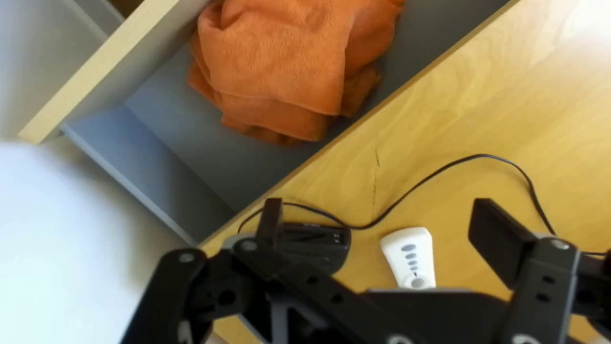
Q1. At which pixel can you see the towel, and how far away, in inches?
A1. (282, 61), 19.8 in

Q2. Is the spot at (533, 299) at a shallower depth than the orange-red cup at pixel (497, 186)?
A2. Not in this picture

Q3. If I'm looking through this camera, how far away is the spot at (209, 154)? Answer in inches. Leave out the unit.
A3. 25.7

